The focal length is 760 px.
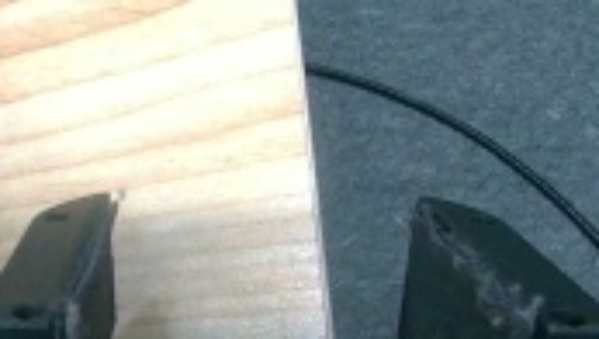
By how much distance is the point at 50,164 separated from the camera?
12.5 cm

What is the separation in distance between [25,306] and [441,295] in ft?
0.158

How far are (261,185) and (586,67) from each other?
0.910 metres

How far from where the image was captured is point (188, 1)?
14.5 centimetres

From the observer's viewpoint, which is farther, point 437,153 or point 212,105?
point 437,153

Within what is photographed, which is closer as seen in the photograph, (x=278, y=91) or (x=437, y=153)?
(x=278, y=91)

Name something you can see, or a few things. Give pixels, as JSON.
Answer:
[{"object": "black cable", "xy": [555, 198]}]

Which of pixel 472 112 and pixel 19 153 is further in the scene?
pixel 472 112

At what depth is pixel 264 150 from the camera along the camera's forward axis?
0.414 feet

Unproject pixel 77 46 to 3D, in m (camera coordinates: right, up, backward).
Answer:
(-0.042, 0.023, -0.139)

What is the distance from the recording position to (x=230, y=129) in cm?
12.9

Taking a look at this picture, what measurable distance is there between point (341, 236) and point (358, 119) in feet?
0.516

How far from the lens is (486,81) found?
0.947 metres

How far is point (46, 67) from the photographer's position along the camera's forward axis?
0.137m

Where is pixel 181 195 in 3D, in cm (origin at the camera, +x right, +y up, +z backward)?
(-1.9, -0.4, -12.1)

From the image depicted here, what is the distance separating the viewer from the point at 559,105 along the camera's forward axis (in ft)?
3.042

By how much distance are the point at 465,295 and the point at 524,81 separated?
0.903 metres

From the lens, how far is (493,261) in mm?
85
